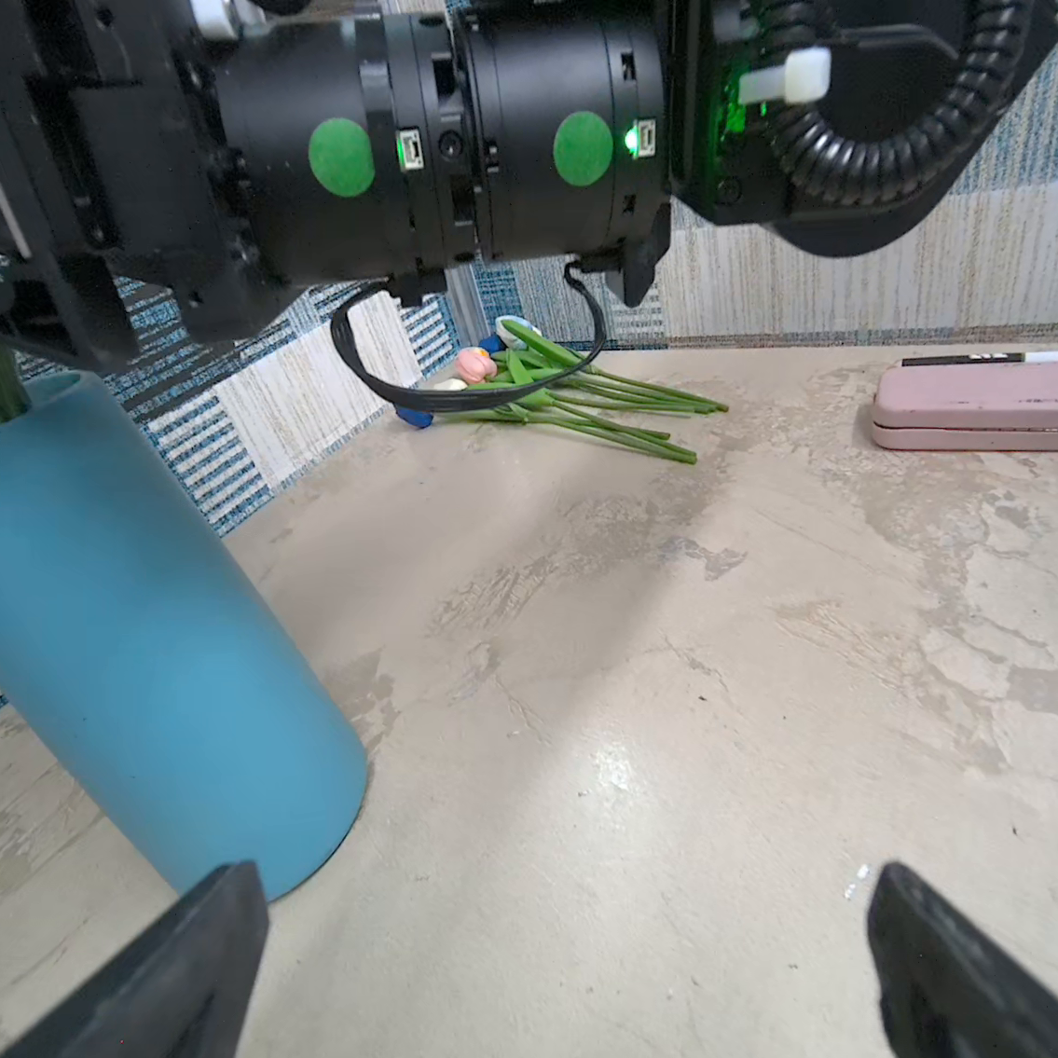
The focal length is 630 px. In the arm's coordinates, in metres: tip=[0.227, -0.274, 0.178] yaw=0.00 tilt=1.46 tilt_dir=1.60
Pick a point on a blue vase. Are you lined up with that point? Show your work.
Blue vase: pixel (49, 533)
Going straight down, the gripper lands: below the image
Offset right in the image: about -0.157 m
Offset up in the image: about 0.119 m
Image right, in the arm's axes = (cos(yaw), sin(yaw)) = (cos(0.00), sin(0.00)) = (1.000, 0.000)
Image up, in the arm's axes = (-sin(yaw), cos(yaw)) = (0.000, 1.000)
Move = offset right * image right + offset up * image up = -0.157 * (1.000, 0.000) + 0.119 * (0.000, 1.000) = (-0.157, 0.119) m
New position = tip + move = (0.227, -0.274) + (-0.157, 0.119) = (0.070, -0.155) m
Distance to move = sqrt((-0.157)^2 + 0.119^2) = 0.197 m
Lined up (within 0.02 m)? 0.197 >= 0.02, so no
